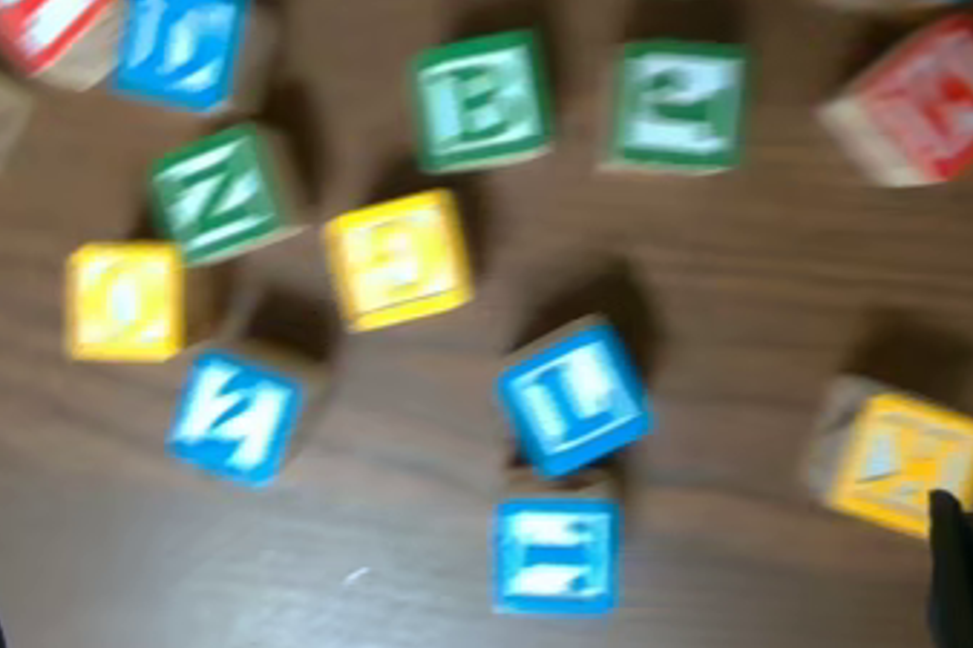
To guide a person at the camera from the blue block at [551, 531] to the yellow block at [392, 240], do I say go right or left?
left

To close the gap between the yellow block at [392, 240] and the blue block at [551, 531] by moving only the blue block at [551, 531], which way should the arm slide it in the image, right or left?
left

